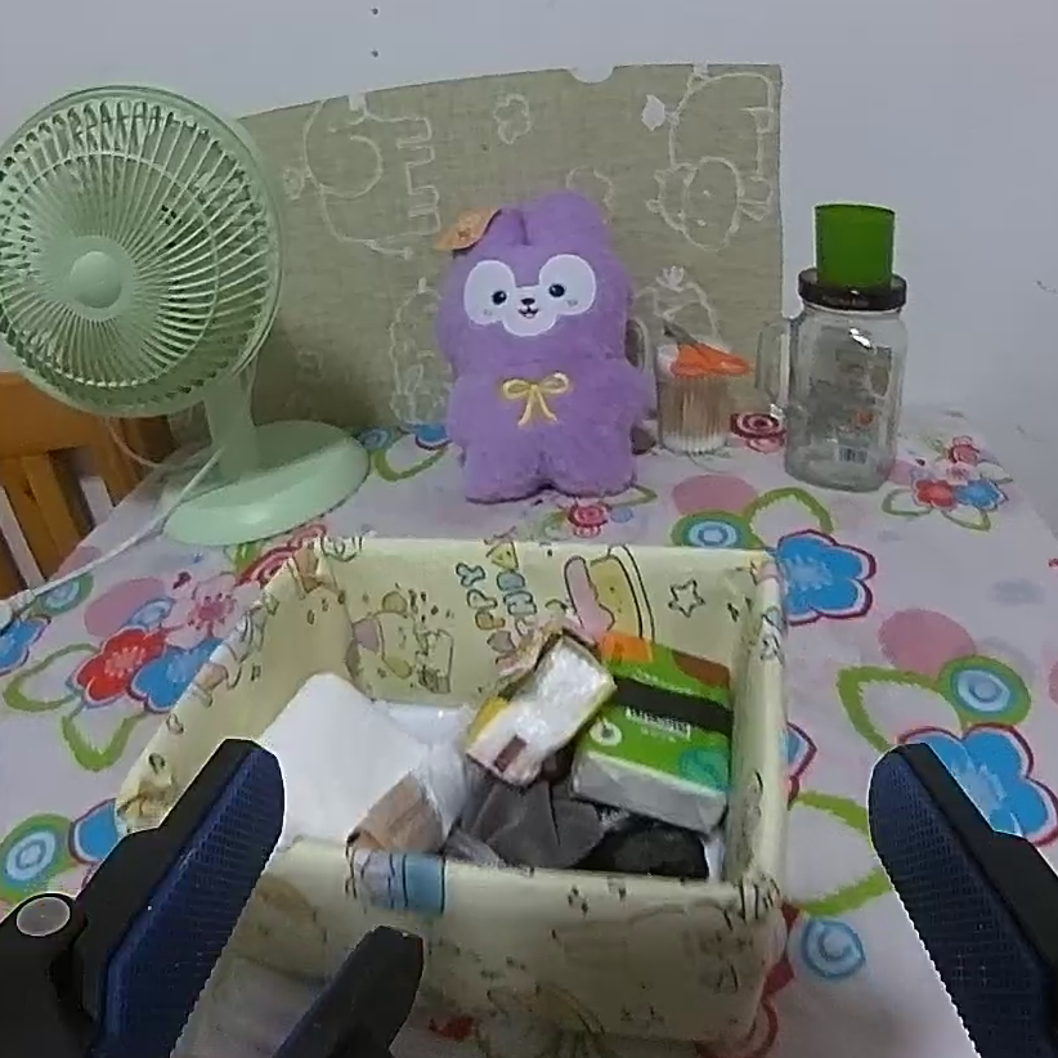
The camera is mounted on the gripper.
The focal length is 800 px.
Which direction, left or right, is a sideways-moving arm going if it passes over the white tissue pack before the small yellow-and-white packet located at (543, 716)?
right
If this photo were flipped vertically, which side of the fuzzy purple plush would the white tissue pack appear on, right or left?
left
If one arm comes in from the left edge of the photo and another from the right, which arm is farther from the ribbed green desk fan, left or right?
right
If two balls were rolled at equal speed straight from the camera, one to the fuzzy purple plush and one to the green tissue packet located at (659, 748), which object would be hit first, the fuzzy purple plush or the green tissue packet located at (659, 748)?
the green tissue packet
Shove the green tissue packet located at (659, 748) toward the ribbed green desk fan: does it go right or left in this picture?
left
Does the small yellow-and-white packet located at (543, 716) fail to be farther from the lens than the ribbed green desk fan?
yes
